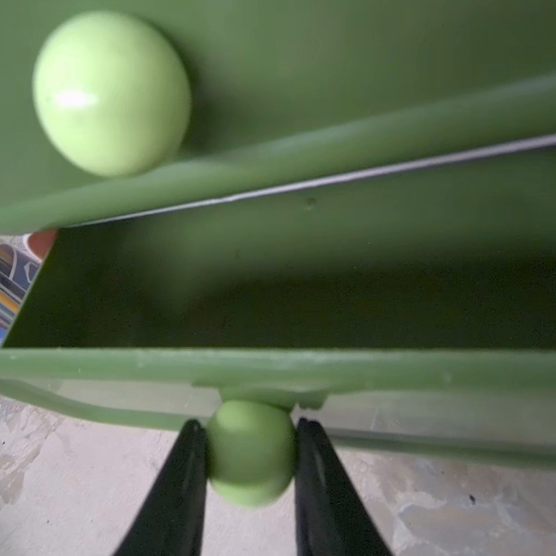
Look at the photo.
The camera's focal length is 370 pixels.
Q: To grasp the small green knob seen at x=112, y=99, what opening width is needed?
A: Roughly 23 millimeters.
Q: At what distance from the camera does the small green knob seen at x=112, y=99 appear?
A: Roughly 54 millimeters from the viewpoint.
